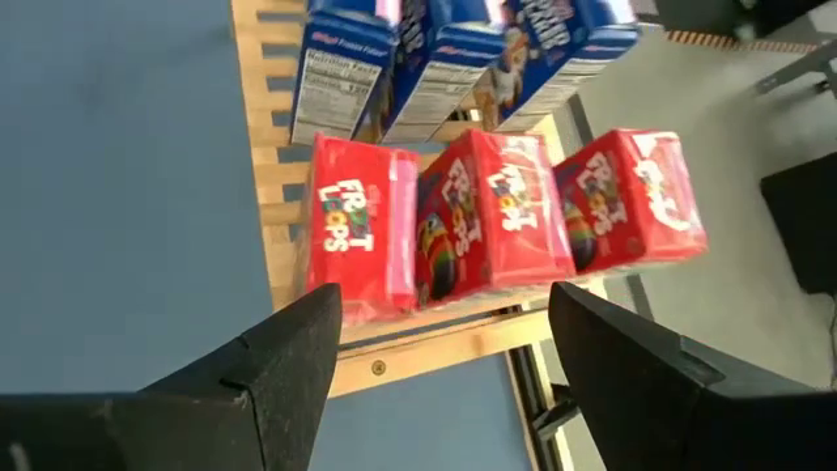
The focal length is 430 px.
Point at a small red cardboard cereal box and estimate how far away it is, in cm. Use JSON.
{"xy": [632, 217], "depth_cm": 22.9}
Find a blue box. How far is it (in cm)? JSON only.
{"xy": [451, 45], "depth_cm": 21.9}
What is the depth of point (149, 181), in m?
0.41
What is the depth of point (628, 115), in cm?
202.6
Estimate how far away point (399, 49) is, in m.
0.25
